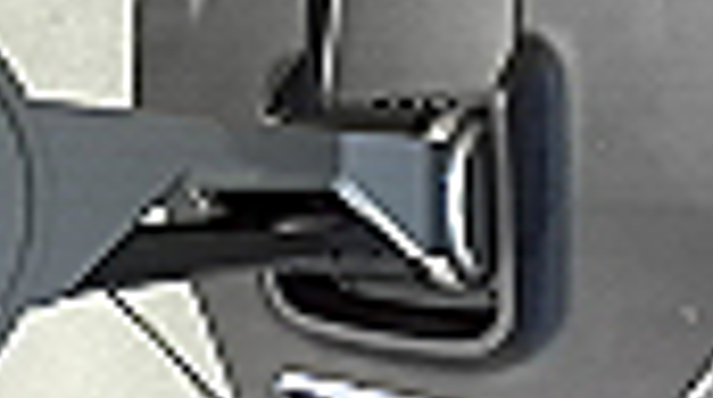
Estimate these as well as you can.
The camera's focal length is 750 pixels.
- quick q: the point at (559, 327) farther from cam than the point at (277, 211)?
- yes
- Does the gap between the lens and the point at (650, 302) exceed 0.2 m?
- yes
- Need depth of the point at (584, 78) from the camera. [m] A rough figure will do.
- It's 0.49 m away.
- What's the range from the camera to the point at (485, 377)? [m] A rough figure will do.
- That's 0.53 m.
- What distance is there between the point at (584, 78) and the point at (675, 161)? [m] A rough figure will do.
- It comes to 0.08 m.
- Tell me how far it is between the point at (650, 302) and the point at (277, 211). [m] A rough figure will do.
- approx 0.24 m
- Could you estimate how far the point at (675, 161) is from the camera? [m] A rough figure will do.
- About 0.47 m.
